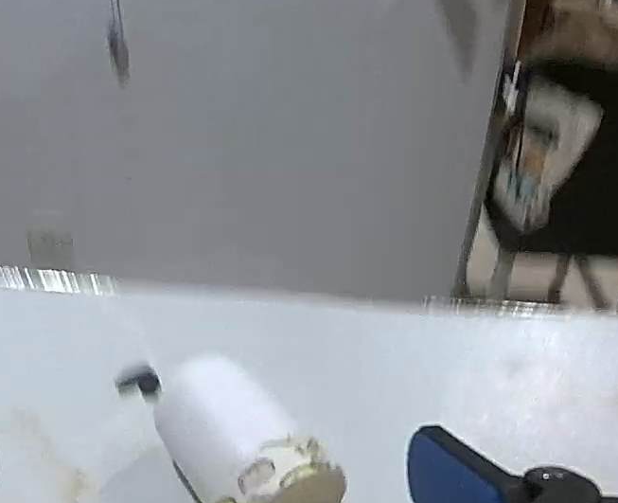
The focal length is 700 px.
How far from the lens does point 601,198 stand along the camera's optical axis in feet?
3.501

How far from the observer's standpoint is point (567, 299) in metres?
1.623

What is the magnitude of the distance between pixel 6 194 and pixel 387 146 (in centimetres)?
65.3

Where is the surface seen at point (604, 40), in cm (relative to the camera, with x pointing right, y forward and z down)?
(44.4, 94.5, -30.7)

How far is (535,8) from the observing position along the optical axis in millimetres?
1091

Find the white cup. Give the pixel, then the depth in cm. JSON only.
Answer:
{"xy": [245, 470], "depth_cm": 30.7}

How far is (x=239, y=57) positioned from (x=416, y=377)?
27.49 inches

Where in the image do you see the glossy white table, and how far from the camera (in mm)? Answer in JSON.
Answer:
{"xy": [524, 380], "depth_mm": 446}

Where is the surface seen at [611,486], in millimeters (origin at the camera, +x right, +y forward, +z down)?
(185, 378, 137)

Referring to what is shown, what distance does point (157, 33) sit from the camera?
989 millimetres

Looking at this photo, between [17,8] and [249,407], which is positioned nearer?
[249,407]

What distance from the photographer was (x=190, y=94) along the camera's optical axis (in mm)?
1045

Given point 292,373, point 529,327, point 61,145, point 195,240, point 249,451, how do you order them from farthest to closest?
point 195,240 → point 61,145 → point 529,327 → point 292,373 → point 249,451

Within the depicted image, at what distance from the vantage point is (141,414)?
0.398 m

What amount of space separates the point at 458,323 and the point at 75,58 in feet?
2.536

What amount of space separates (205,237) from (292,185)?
182mm

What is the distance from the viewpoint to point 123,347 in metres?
0.444

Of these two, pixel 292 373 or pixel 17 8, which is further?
pixel 17 8

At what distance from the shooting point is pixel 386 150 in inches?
43.32
